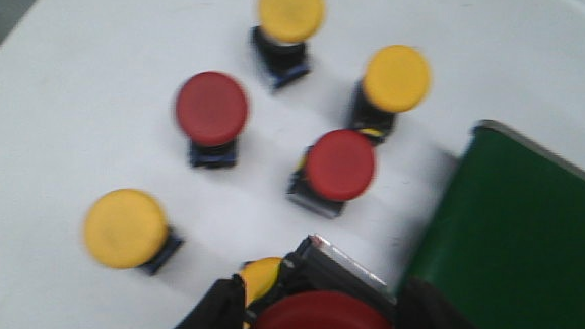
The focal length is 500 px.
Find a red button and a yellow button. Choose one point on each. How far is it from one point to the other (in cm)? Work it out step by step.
Red button: at (212, 102), depth ~ 25.4 cm
Yellow button: at (126, 227), depth ~ 23.8 cm
Difference across the image ~ 7.3 cm
Depth difference = 25.4 - 23.8 = 1.6 cm
Straight-line distance = sqrt(difference across the image**2 + depth difference**2) = sqrt(7.3**2 + 1.6**2) = 7.5 cm
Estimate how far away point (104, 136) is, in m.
0.316
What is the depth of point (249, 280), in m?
0.244
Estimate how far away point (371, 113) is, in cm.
30.0
